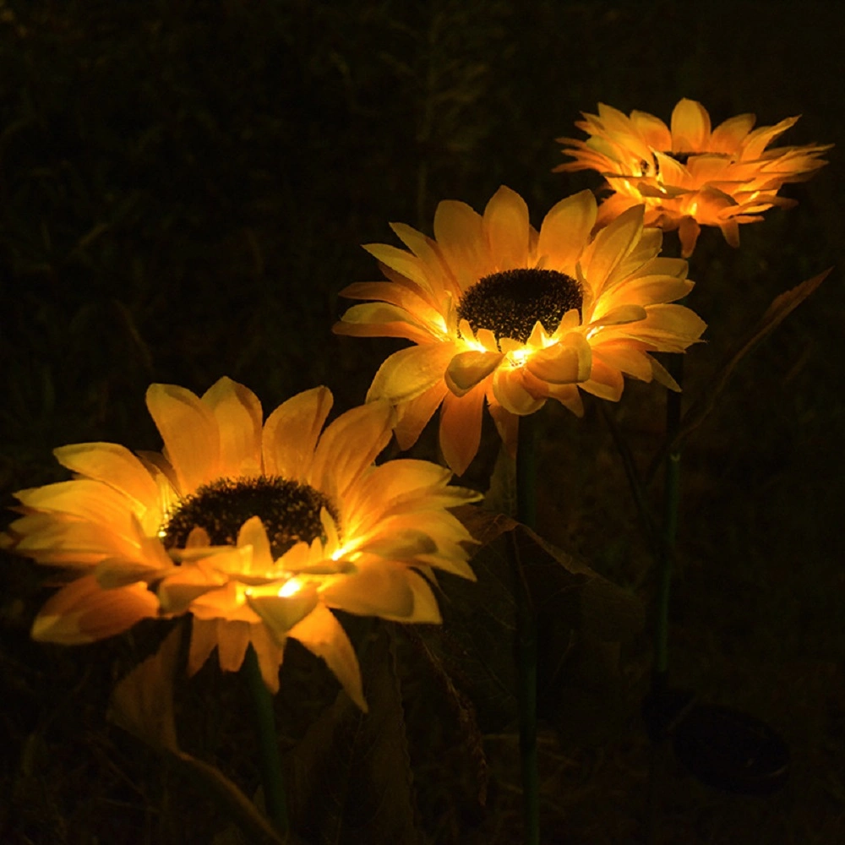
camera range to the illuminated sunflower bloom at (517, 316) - 0.54 m.
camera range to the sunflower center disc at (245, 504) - 0.46 m.
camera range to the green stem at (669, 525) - 0.62 m.
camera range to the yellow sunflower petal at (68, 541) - 0.43 m.
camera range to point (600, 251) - 0.54 m.
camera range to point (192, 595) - 0.42 m.
